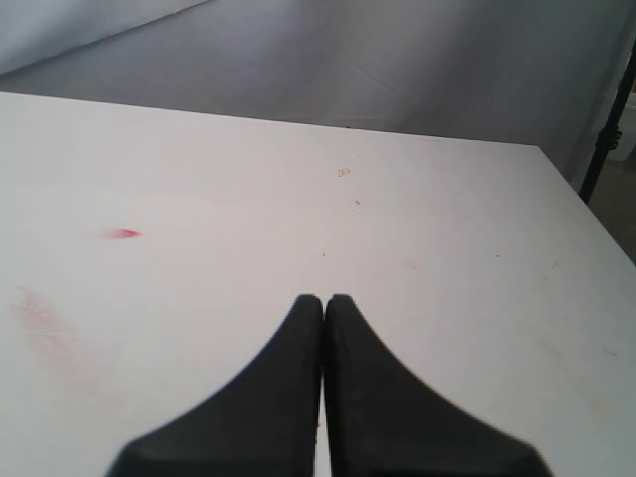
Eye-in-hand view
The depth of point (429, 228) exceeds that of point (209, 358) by 16.4 cm.
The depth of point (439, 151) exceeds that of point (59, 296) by 29.0 cm.
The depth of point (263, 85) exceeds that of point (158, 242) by 52.4 cm.
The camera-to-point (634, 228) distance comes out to 122.5 cm.
